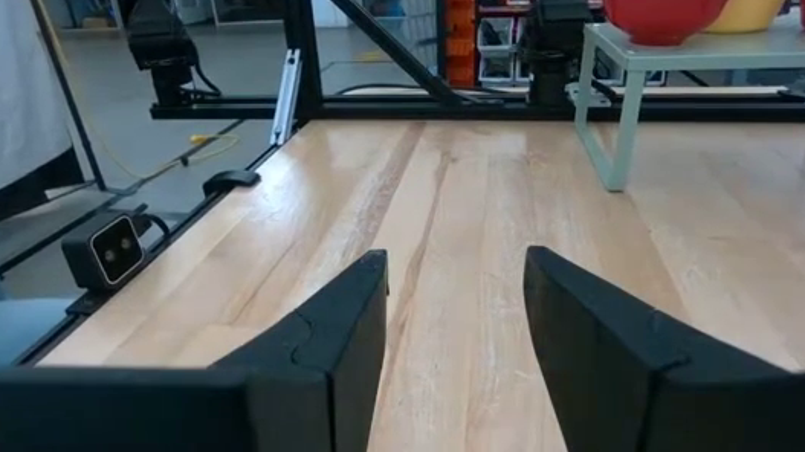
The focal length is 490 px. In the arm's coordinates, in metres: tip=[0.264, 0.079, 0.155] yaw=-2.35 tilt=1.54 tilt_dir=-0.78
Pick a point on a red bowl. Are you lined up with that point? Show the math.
Red bowl: at (662, 14)
Where the gripper would land if lowered straight down: below the picture
Offset right in the picture ~ 0.225 m
Offset up in the picture ~ 0.378 m
Picture right, in the arm's axes = (cos(yaw), sin(yaw)) = (cos(-2.35), sin(-2.35)) = (-0.703, -0.711)
Picture up, in the arm's axes = (-sin(yaw), cos(yaw)) = (0.711, -0.703)
Move = offset right * picture right + offset up * picture up = 0.225 * (-0.703, -0.711) + 0.378 * (0.711, -0.703) = (0.111, -0.426) m
New position = tip + move = (0.264, 0.079) + (0.111, -0.426) = (0.375, -0.347) m
Length of the move = sqrt(0.111**2 + (-0.426)**2) = 0.440 m
Lined up (within 0.02 m)? 0.440 >= 0.02, so no
